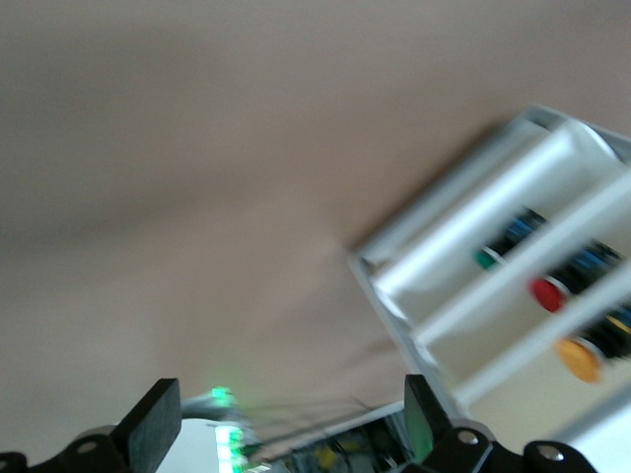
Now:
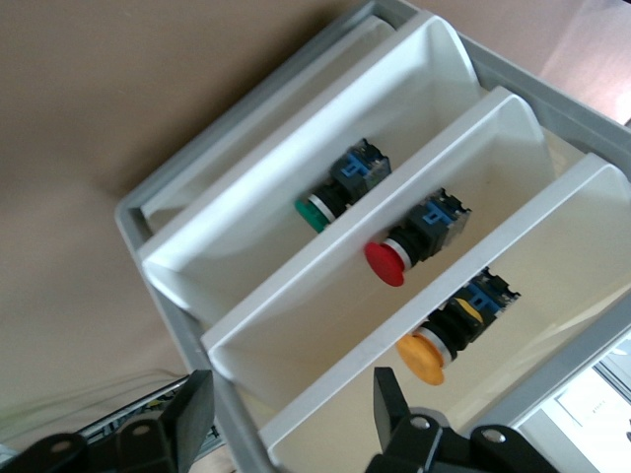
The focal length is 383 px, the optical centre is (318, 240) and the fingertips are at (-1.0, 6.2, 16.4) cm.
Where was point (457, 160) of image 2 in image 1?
[606, 218]
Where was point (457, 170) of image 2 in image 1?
[607, 227]
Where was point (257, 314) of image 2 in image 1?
[451, 327]
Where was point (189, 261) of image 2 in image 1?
[402, 292]
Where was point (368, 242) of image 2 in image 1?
[534, 280]
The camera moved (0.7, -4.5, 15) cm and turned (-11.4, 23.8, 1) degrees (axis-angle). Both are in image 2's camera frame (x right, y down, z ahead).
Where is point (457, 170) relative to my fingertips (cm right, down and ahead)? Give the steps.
In image 1: (607, 227)
Lens distortion: too large to triangulate
Depth ≈ 27.5 cm
Right of the camera = (x - centre x) · depth / focal length = (457 - 318) · 27.5 / 383 = 10.0 cm
Down from the camera = (y - centre y) · depth / focal length = (170 - 240) · 27.5 / 383 = -5.0 cm
Offset = (right, down, depth) - fingertips = (10.0, -5.0, 27.5) - (-1.0, 6.2, 16.4) = (11.0, -11.2, 11.1) cm
Would the fingertips close on that exact spot? no
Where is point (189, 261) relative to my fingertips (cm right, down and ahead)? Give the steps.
In image 1: (402, 292)
Lens distortion: small
Without the rotation = (402, 292) rotated by (11.4, -23.8, -1) degrees = (240, 214)
Shift in x = 240 - 189 = 51 px
Pixels from centre = 240 - 318 = -78 px
Depth = (focal length · move right - pixels from centre · move ahead) / shift = (383 · 0.7 - (-78) · 15) / 51 = (268.1 - (-1170)) / 51 = 1438.1 / 51 = 28.2 cm
Right of the camera = (x - centre x) · depth / focal length = (189 - 318) · 28.2 / 383 = -9.5 cm
Down from the camera = (y - centre y) · depth / focal length = (261 - 240) · 28.2 / 383 = 1.5 cm
Offset = (right, down, depth) - fingertips = (-9.5, 1.5, 28.2) - (-1.0, 6.2, 16.4) = (-8.5, -4.7, 11.8) cm
Would the fingertips close on that exact spot? no
